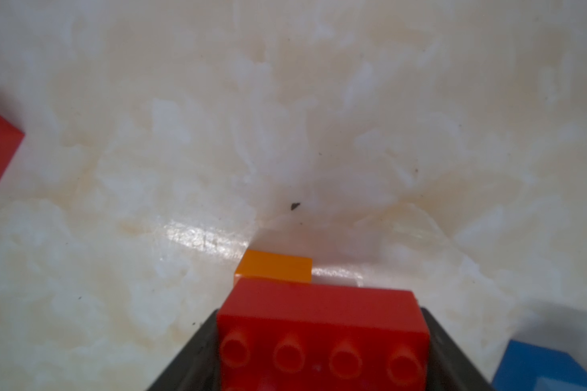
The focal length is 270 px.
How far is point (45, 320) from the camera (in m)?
0.135
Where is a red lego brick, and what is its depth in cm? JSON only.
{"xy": [323, 350], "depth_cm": 7.4}
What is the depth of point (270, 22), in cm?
10.8
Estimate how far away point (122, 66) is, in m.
0.111
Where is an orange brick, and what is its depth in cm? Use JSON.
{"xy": [259, 265], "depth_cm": 11.7}
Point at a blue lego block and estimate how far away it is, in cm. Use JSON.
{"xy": [528, 362], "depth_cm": 12.5}
